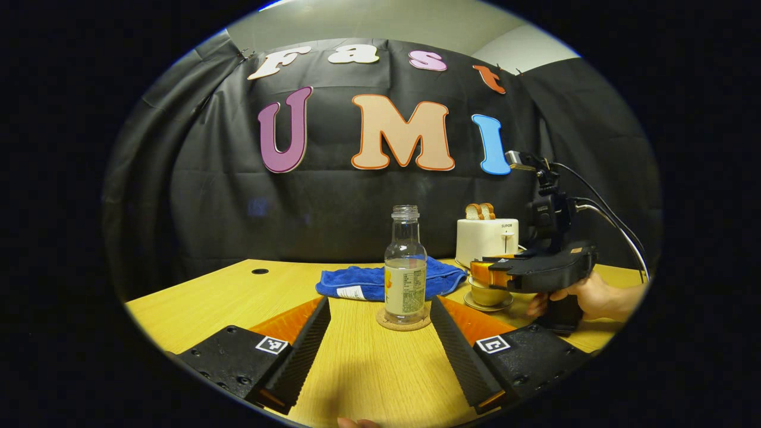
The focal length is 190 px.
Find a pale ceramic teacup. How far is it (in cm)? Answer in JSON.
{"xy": [487, 296], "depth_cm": 25.6}
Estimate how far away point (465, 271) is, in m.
0.398
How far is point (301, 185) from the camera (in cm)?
61.1
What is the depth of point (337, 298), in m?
0.375
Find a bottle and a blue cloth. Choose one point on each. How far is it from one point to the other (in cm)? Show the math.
Bottle: at (405, 257), depth: about 26.3 cm
Blue cloth: at (363, 278), depth: about 42.1 cm
Offset in the image plane: about 12.1 cm
Depth offset = 42.1 - 26.3 = 15.8 cm
Distance = sqrt(offset in the image plane^2 + depth offset^2) = sqrt(12.1^2 + 15.8^2) = 19.9 cm
